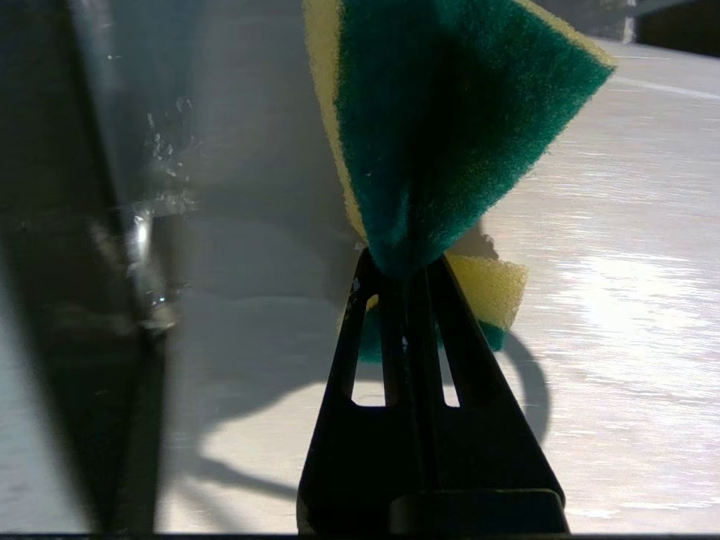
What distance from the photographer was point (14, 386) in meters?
0.175

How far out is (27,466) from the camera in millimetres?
182

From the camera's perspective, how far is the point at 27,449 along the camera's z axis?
181 millimetres

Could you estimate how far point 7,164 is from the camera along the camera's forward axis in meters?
0.169

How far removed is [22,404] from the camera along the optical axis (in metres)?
0.178

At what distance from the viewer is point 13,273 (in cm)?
17.2

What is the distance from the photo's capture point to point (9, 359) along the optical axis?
17.3 cm

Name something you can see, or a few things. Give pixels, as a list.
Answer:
- green-and-yellow sponge (432,128)
